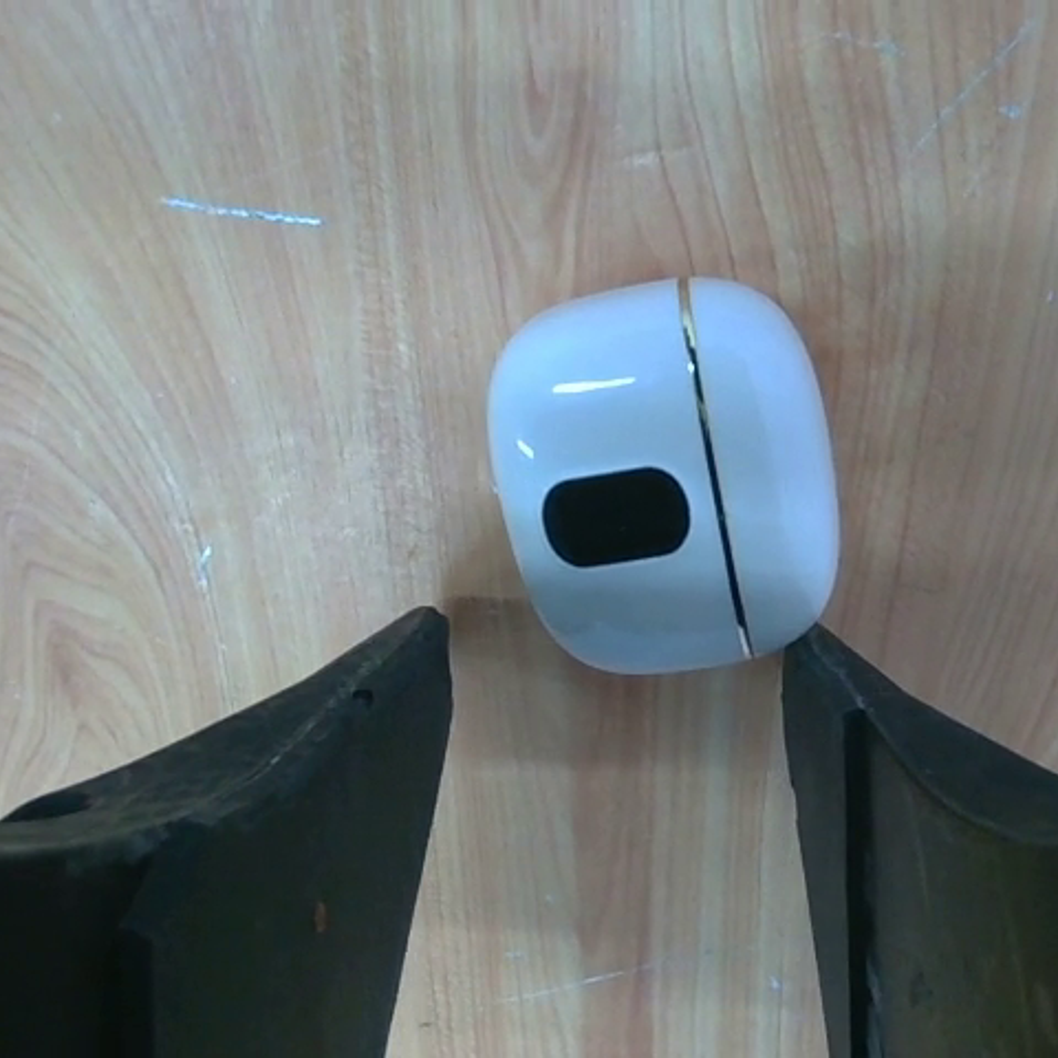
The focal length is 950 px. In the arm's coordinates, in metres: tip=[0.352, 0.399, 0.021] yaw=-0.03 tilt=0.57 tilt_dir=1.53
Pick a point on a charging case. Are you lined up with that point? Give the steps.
Charging case: pixel (657, 430)
Going straight down, the gripper lands at: (614, 637)
Gap right in the picture ≈ 0.008 m
Gap up in the picture ≈ 0.037 m
Picture right, in the arm's axes = (cos(yaw), sin(yaw)) = (cos(-0.03), sin(-0.03)) = (1.000, -0.030)
Picture up, in the arm's axes = (-sin(yaw), cos(yaw)) = (0.030, 1.000)
Move = gap right · picture right + gap up · picture up = 0.008 · (1.000, -0.030) + 0.037 · (0.030, 1.000) = (0.009, 0.037) m
Target = tip + move = (0.352, 0.399) + (0.009, 0.037) = (0.361, 0.436) m
Distance to move = √(0.009² + 0.037²) = 0.038 m
Lined up (within 0.02 m)? 0.038 ≥ 0.02, so no
